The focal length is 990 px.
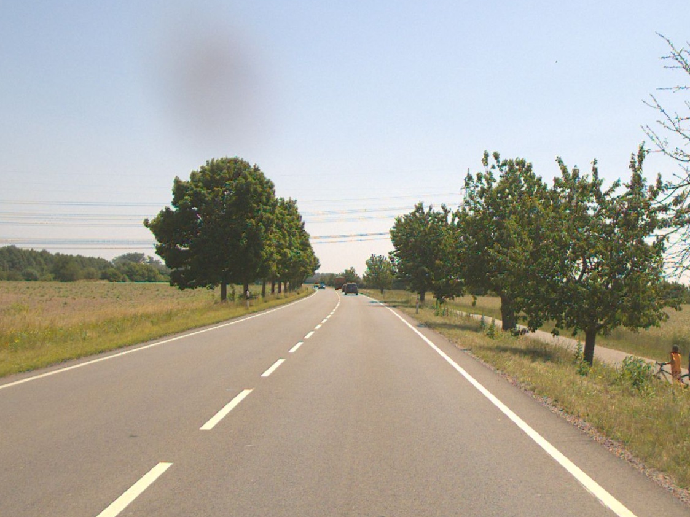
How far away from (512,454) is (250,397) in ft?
16.7

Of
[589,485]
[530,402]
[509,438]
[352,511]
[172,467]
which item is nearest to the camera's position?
[352,511]

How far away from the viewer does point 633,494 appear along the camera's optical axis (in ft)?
23.8

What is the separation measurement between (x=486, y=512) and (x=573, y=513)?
588mm

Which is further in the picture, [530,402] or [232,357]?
[232,357]

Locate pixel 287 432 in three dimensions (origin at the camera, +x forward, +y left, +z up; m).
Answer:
(10.25, 0.59, -1.71)

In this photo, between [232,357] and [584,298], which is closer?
[232,357]

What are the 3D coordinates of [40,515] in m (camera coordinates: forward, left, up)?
(6.56, 1.99, -1.60)

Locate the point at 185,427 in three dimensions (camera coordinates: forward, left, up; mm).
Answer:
(10613, 1694, -1709)

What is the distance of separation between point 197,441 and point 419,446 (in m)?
2.16

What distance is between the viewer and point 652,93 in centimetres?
1201

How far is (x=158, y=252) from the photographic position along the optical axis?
68716mm

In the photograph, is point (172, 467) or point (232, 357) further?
point (232, 357)

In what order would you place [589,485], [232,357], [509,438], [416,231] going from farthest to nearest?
1. [416,231]
2. [232,357]
3. [509,438]
4. [589,485]

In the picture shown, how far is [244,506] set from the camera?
6857 millimetres

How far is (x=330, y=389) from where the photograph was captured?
14.5m

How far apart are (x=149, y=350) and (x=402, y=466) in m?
14.7

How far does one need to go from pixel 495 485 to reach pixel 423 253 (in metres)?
66.6

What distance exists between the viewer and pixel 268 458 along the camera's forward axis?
8.80 meters

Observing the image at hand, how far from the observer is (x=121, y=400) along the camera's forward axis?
12909mm

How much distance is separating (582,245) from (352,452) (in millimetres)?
16754

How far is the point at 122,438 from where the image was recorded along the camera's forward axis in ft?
32.3

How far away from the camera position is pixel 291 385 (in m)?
15.1
